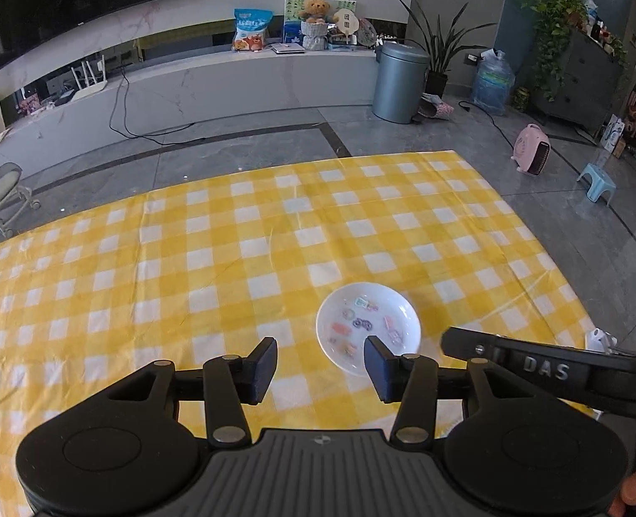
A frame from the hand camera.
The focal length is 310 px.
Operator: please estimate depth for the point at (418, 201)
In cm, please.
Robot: about 39.7 centimeters
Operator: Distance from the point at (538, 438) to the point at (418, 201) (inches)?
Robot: about 14.9 inches
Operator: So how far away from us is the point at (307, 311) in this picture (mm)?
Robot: about 284 millimeters
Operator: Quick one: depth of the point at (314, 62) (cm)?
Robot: about 124.8 centimeters
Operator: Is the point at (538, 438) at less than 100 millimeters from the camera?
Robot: yep
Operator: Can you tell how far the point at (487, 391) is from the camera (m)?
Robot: about 0.071 meters
